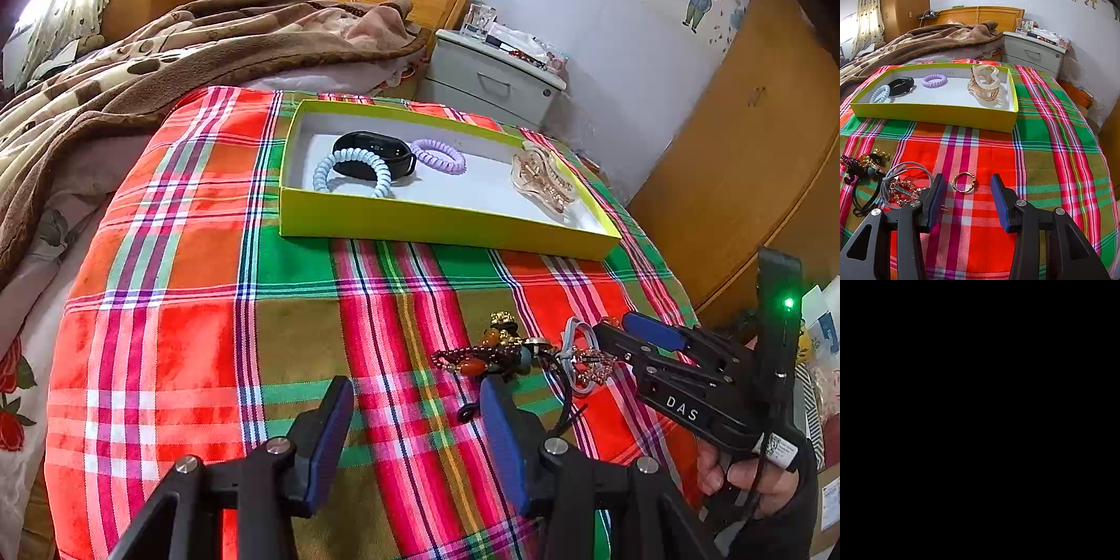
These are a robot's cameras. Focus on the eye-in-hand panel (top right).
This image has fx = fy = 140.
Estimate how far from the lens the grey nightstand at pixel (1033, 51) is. About 64 centimetres
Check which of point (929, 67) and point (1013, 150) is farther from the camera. Point (929, 67)
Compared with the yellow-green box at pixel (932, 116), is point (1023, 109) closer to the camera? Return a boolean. False
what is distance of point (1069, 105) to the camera About 23 centimetres
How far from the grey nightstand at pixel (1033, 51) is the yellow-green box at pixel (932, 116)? About 79 centimetres
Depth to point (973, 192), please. About 12 centimetres
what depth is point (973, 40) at About 63 centimetres
